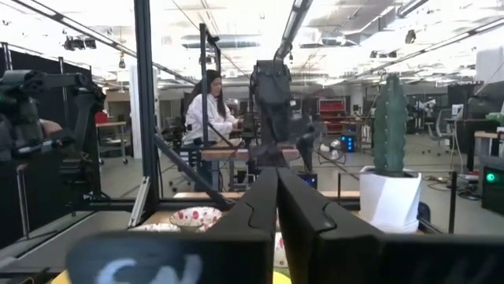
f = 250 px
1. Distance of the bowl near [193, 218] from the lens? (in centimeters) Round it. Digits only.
61
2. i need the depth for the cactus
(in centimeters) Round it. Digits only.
55
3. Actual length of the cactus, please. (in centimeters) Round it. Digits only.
22
